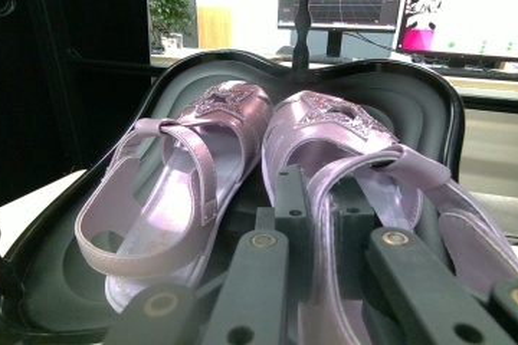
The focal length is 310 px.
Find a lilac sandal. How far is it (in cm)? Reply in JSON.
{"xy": [166, 227], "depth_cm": 18.8}
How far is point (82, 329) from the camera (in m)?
0.160
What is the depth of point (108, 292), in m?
0.166
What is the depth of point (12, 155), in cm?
119.1
